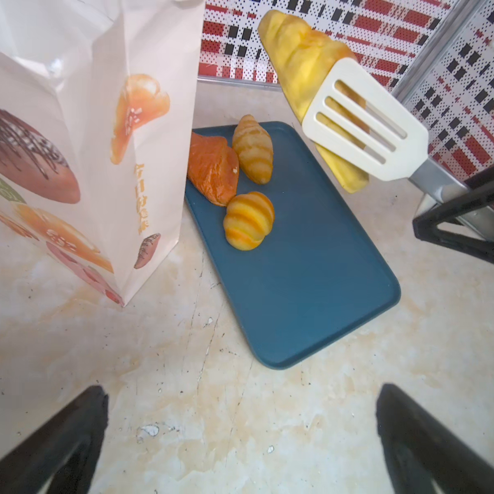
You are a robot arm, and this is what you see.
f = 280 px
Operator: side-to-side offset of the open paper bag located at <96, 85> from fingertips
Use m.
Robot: 0.062 metres left
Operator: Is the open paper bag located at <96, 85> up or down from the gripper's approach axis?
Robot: up
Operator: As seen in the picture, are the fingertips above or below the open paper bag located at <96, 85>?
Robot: below
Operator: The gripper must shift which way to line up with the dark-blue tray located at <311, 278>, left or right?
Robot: right
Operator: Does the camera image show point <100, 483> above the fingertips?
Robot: no
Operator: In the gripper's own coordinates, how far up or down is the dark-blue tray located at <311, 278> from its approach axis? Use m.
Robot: 0.137 metres down
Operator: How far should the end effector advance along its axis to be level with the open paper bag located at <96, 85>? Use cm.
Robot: 7.7 centimetres
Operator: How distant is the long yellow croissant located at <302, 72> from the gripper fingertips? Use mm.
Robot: 206 millimetres
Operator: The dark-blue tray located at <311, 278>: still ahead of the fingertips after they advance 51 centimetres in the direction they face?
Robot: no
